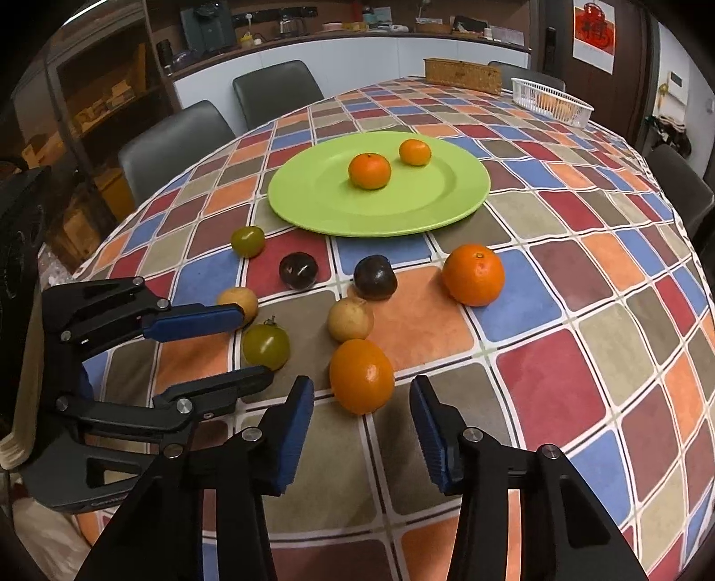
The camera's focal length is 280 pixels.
(1) If you slide a card upward over the picture from the bottom, which of the dark fruit at column 376, row 281 or the orange at column 361, row 372 disappears later?
A. the dark fruit B. the orange
Solution: A. the dark fruit
(2) If the items were numbered upward starting from the bottom of the picture, which of the orange at column 361, row 372 or the dark fruit at column 376, row 281 gets the smaller number?
A. the orange B. the dark fruit
Solution: A. the orange
